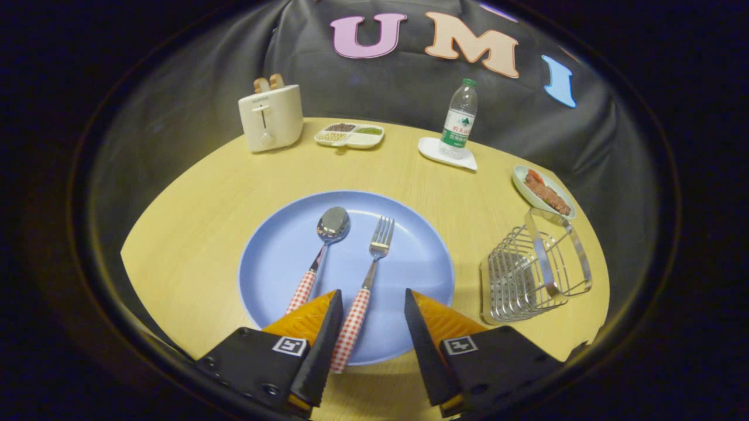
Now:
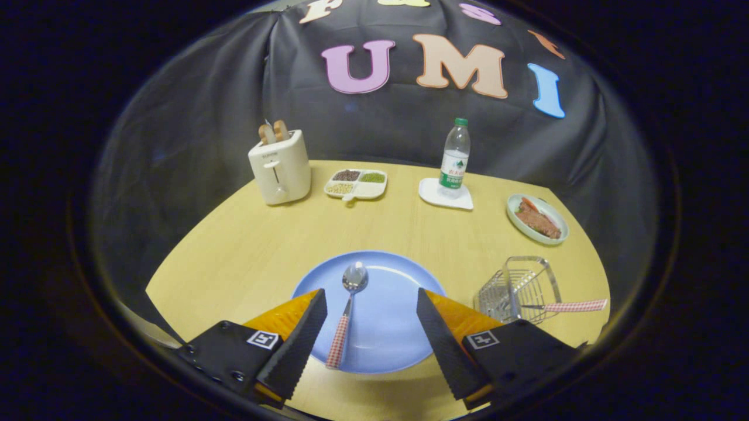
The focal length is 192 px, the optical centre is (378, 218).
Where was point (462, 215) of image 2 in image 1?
[465, 175]
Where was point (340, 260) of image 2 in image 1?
[321, 199]
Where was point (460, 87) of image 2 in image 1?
[470, 61]
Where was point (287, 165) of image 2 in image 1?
[277, 111]
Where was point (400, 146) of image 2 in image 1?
[402, 108]
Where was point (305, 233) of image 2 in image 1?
[286, 177]
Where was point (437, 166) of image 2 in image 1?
[440, 128]
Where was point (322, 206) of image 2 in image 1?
[309, 152]
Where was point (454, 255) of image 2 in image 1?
[456, 211]
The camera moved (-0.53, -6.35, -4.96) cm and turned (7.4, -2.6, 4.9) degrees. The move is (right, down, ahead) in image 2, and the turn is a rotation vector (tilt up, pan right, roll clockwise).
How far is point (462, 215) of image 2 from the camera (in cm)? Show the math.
In image 1: (465, 175)
Lens distortion: too large to triangulate
Depth ≈ 40.7 cm
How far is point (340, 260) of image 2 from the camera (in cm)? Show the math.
In image 1: (321, 199)
Lens distortion: too large to triangulate
Depth ≈ 28.9 cm
